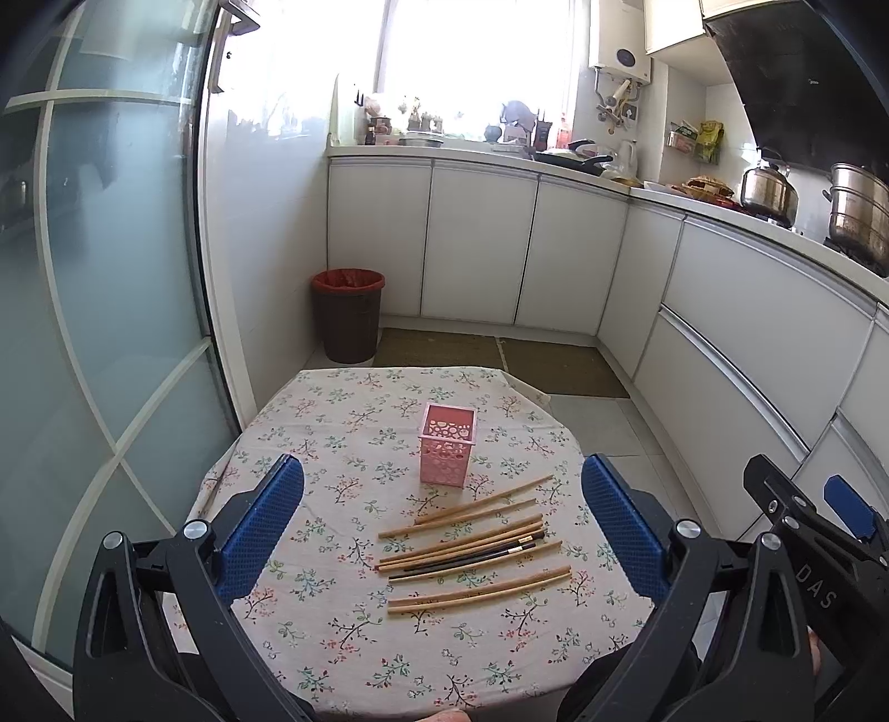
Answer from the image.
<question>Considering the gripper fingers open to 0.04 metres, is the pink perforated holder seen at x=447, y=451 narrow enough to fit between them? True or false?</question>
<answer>false</answer>
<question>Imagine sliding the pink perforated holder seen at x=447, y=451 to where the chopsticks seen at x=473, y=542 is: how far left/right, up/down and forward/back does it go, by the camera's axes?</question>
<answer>right by 0.034 metres, down by 0.118 metres, back by 0.044 metres</answer>
